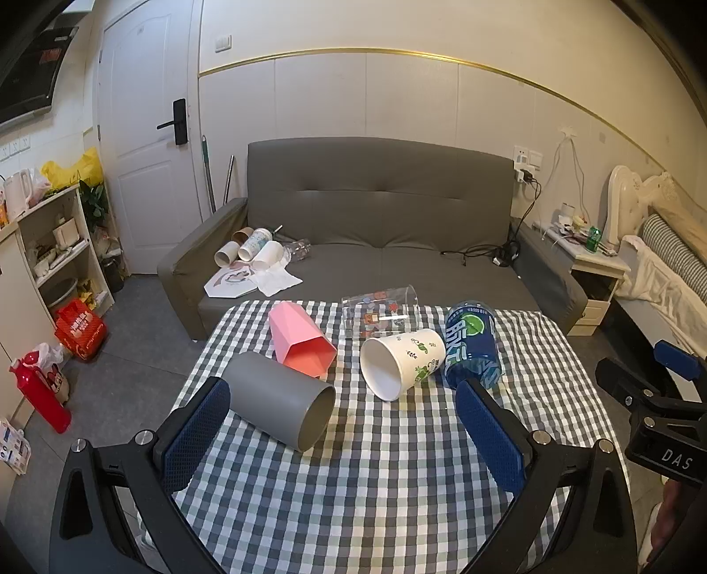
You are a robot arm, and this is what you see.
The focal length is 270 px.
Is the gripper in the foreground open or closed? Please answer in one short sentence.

The gripper is open.

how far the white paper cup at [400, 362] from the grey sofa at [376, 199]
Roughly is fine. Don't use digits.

nine hundred eleven millimetres

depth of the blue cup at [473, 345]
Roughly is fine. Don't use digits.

two hundred seventy-three millimetres

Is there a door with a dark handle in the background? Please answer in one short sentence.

Yes, there is a door with a dark handle in the background.

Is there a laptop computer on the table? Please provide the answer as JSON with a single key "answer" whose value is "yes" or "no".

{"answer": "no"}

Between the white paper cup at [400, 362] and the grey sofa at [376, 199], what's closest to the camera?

the white paper cup

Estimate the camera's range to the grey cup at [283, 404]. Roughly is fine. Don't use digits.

two hundred fourteen millimetres

